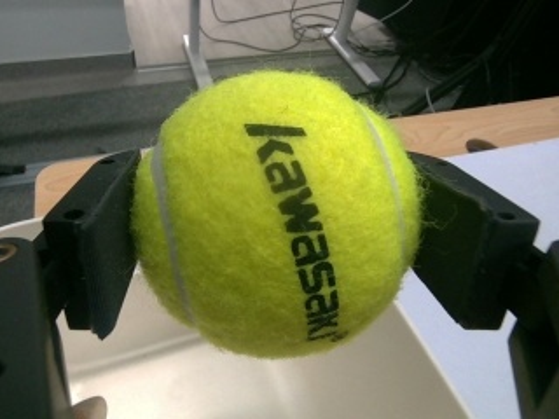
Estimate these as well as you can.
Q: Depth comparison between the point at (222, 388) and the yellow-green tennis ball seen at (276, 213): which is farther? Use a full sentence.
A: Of the two, the point at (222, 388) and the yellow-green tennis ball seen at (276, 213), the farther is the point at (222, 388).
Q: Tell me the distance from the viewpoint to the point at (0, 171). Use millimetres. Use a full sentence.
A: From the lens, the point at (0, 171) is about 1165 millimetres away.
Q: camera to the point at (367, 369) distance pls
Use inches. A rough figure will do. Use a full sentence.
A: The camera sees the point at (367, 369) at a depth of 8 inches.
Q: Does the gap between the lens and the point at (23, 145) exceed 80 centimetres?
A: Yes.
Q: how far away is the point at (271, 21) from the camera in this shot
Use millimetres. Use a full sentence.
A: Measured from the camera, the point at (271, 21) is 2161 millimetres away.
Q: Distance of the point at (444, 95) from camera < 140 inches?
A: Yes.
